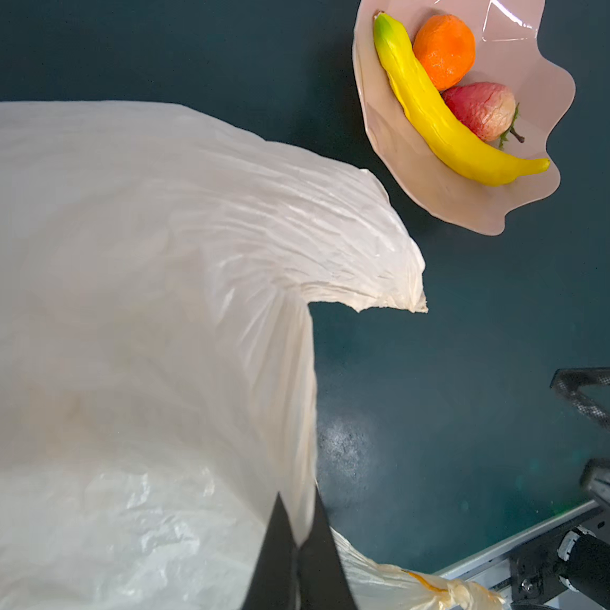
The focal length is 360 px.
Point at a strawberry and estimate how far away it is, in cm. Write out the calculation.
Position in the image: (480, 110)
Edges: (459, 120), (518, 109)
Apparent span = √((518 − 459)² + (120 − 109)²) = 60 px
Actual span ≈ 5.3 cm
Depth = focal length × actual span / apparent span = 360 × 5.3 / 60 = 31.8 cm
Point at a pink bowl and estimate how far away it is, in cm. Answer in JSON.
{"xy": [530, 99], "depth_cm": 35.5}
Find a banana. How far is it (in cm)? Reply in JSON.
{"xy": [436, 121], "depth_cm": 31.8}
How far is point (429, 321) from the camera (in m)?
0.367
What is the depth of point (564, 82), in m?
0.343
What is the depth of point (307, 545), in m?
0.073
